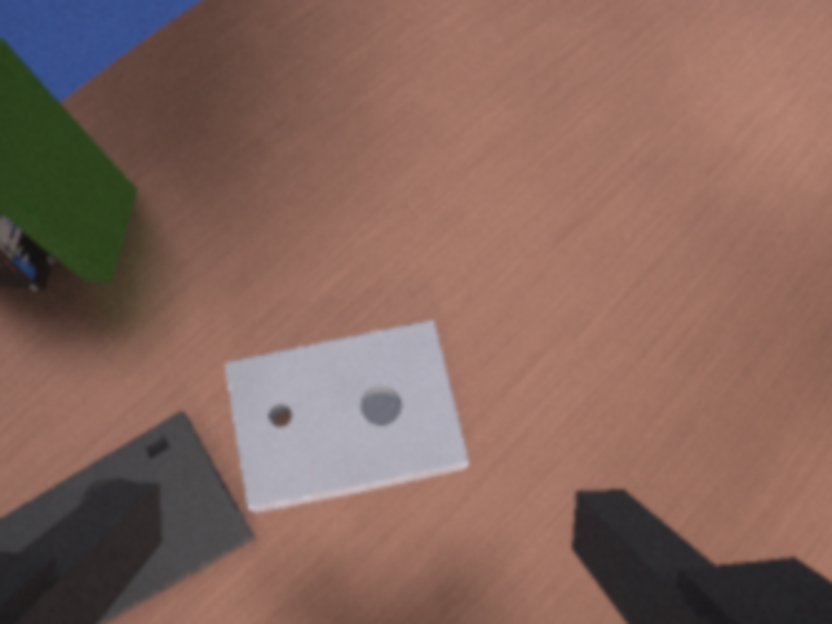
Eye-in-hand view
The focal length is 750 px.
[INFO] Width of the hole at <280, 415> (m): 0.01
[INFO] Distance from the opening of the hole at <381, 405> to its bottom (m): 0.01
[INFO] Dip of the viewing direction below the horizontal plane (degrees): 69
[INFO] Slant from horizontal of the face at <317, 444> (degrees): 0
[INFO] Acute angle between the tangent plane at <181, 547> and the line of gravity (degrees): 90
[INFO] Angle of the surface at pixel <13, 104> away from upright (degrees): 11
